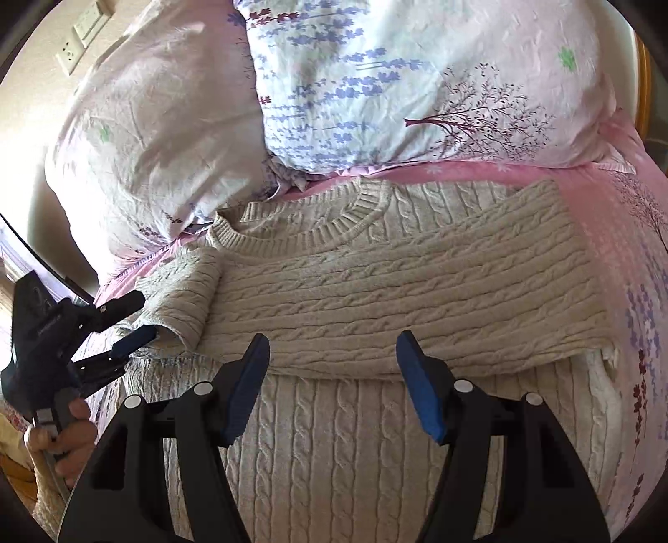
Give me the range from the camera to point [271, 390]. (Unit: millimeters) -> 159
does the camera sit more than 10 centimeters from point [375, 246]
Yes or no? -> yes
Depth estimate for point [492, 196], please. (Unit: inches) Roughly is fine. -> 7
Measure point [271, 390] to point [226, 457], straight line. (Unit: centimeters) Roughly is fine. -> 7
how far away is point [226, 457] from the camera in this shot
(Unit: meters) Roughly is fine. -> 0.14
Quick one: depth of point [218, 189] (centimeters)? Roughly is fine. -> 26
